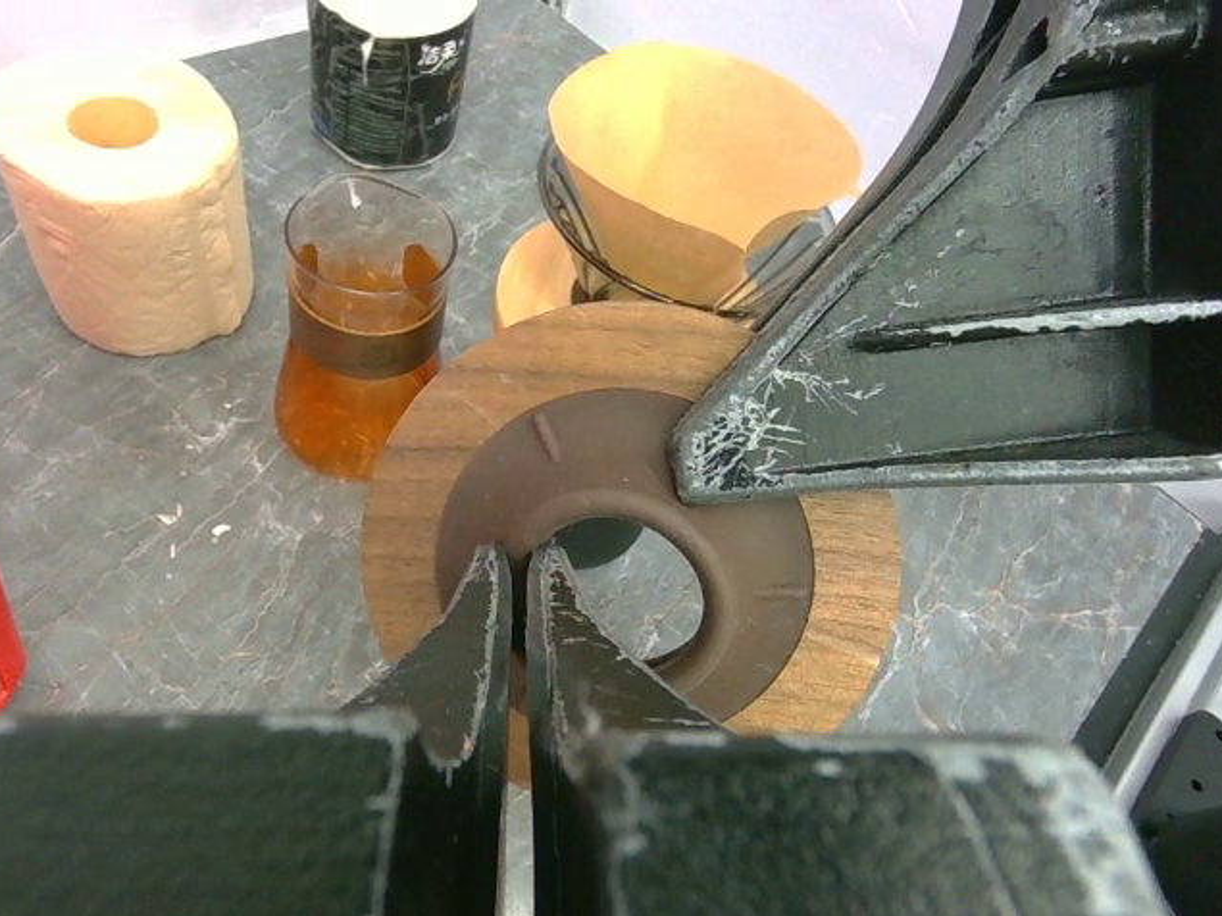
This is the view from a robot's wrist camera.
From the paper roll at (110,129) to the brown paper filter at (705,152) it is 285 millimeters.
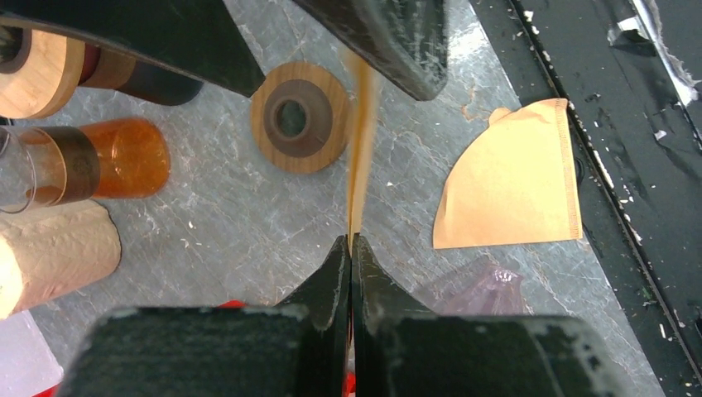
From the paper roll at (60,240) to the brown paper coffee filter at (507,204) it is 448 millimeters.
